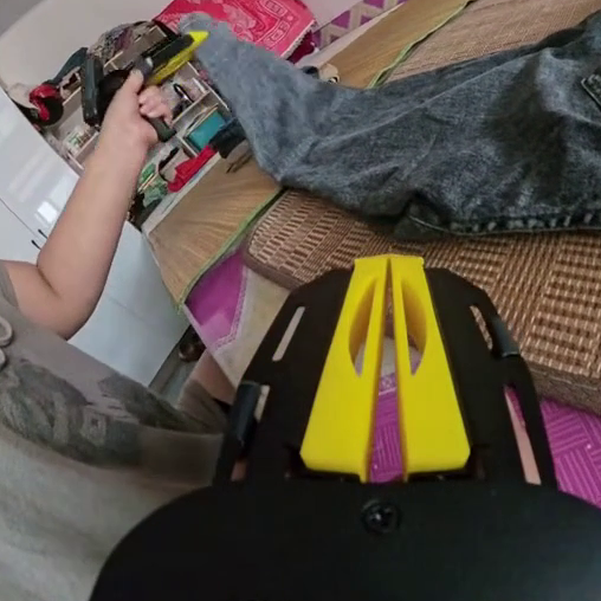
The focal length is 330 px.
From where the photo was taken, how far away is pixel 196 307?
1.917 ft

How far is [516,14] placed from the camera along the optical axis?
1.469 feet

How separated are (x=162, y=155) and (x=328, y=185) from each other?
298.7cm

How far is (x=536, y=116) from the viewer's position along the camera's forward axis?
228mm

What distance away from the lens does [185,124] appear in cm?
284.3

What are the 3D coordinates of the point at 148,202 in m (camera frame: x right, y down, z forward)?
(-1.272, -0.742, 2.622)

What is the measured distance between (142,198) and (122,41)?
4.450 ft

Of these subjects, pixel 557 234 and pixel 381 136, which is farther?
pixel 381 136

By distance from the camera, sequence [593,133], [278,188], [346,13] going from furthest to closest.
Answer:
[346,13] > [278,188] > [593,133]

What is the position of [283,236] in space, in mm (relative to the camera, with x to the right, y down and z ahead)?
(-27, -92, 491)

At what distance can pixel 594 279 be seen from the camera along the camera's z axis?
0.507 ft

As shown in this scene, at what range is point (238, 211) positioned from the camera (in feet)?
2.261

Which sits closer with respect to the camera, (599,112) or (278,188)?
(599,112)

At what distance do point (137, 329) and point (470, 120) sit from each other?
9.261 ft

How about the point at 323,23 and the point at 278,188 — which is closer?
the point at 278,188

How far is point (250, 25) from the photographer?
2332mm

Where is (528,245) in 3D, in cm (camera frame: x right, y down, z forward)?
(16.2, -3.7, 20.3)

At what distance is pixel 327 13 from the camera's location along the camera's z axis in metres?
2.274

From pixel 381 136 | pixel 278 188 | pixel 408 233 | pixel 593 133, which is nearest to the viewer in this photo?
pixel 593 133

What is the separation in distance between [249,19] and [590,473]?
336.4cm

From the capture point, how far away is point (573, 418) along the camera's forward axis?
137 millimetres

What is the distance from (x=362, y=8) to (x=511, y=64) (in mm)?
2646

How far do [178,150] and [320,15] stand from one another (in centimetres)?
173.5
